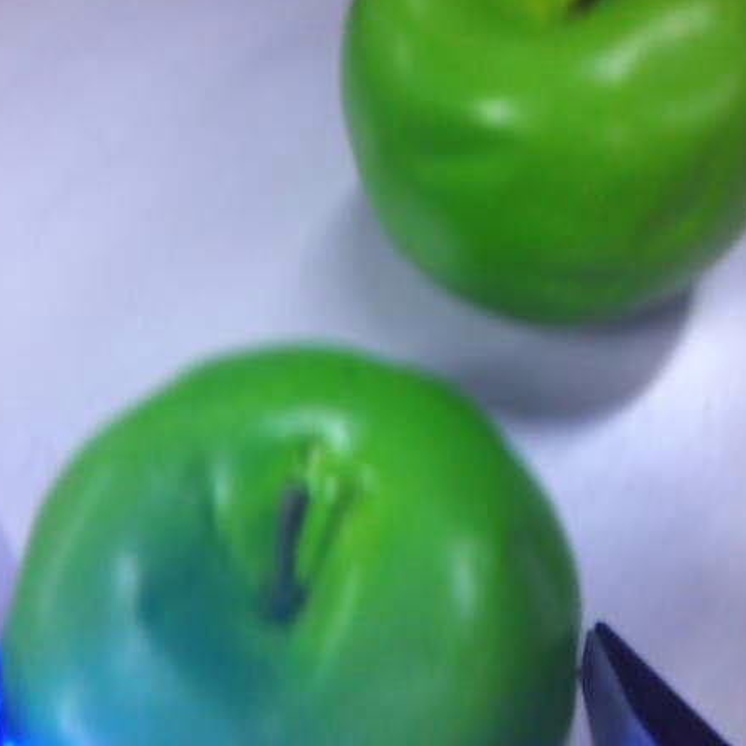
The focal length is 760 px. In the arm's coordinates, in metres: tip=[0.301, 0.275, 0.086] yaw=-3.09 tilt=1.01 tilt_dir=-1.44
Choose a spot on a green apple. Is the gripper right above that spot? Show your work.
Green apple: pixel (578, 111)
Where the gripper would land: (291, 637)
Offset right in the picture ≈ 0.041 m
Offset up in the picture ≈ 0.069 m
Picture right, in the arm's axes = (cos(yaw), sin(yaw)) = (cos(-3.09), sin(-3.09)) = (-0.999, -0.052)
Picture up, in the arm's axes = (-sin(yaw), cos(yaw)) = (0.052, -0.999)
Move = offset right × picture right + offset up × picture up = 0.041 × (-0.999, -0.052) + 0.069 × (0.052, -0.999) = (-0.037, -0.071) m
Goal = tip + move = (0.301, 0.275) + (-0.037, -0.071) = (0.264, 0.204) m
Distance to move = √((-0.037)² + (-0.071)²) = 0.080 m
Lined up (within 0.02 m)? 0.080 ≥ 0.02, so no
